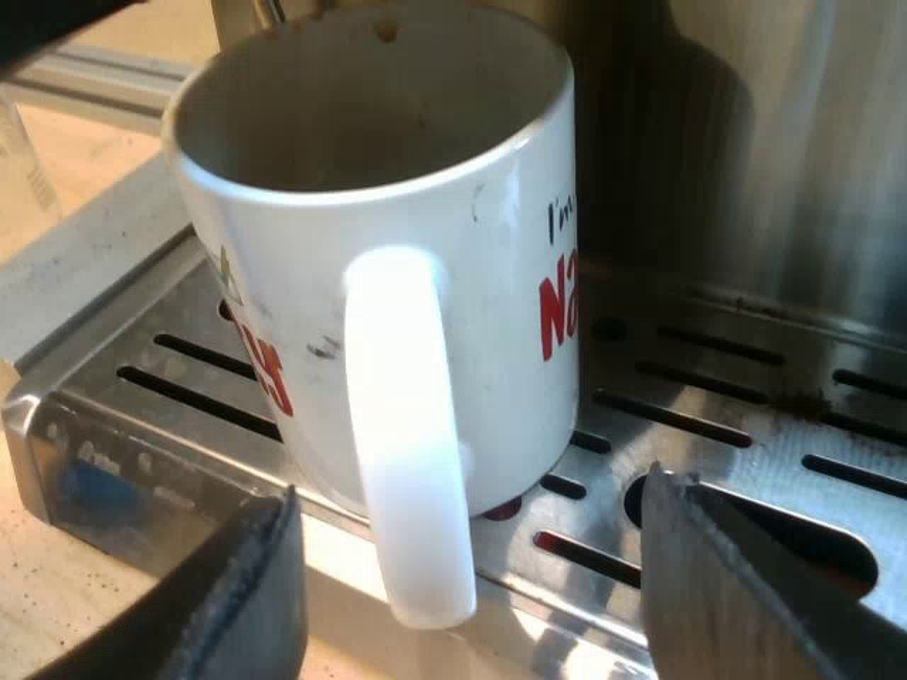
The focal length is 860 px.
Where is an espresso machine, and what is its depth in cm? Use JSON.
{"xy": [794, 142], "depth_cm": 22.1}
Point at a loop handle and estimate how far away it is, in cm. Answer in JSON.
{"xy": [411, 439], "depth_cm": 13.9}
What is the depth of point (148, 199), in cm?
34.7
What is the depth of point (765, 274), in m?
0.25
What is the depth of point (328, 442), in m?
0.20
